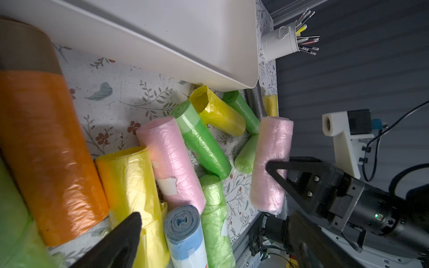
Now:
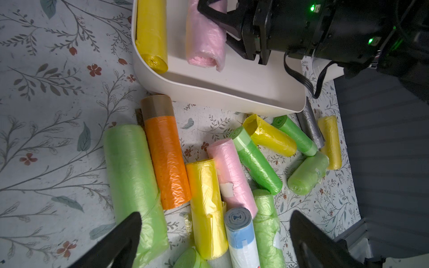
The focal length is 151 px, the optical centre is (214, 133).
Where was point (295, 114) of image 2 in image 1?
[244, 91]
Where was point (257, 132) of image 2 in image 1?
[207, 110]
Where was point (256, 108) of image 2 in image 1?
[207, 79]
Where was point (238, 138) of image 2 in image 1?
[184, 116]
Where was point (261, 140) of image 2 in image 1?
[211, 118]
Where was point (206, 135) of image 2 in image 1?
[136, 111]
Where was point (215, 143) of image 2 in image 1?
[151, 123]
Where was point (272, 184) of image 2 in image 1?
[221, 168]
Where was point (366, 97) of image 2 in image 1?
[298, 80]
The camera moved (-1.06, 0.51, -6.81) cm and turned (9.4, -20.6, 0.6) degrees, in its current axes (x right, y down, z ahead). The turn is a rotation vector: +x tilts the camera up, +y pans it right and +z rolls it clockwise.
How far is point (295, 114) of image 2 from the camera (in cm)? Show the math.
In image 1: (244, 91)
Lens distortion: small
Without the rotation = (244, 91) rotated by (-9.4, 20.6, -0.6) degrees = (305, 112)
Disparity in x = 305 - 295 = 10 px
Pixels from centre = 305 - 214 = 91 px
Depth = (focal length × move right - pixels from centre × move ahead) / disparity = (151 × (-1.06) - 91 × (-6.81)) / 10 = (-160.06 - (-619.71)) / 10 = 459.65 / 10 = 46.0 cm
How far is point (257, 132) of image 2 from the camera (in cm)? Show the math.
In image 1: (207, 110)
Lens distortion: small
Without the rotation = (207, 110) rotated by (-9.4, 20.6, -0.6) degrees = (263, 134)
Disparity in x = 263 - 257 = 6 px, too small to triangulate
Depth by eye ≈ 29.4 cm
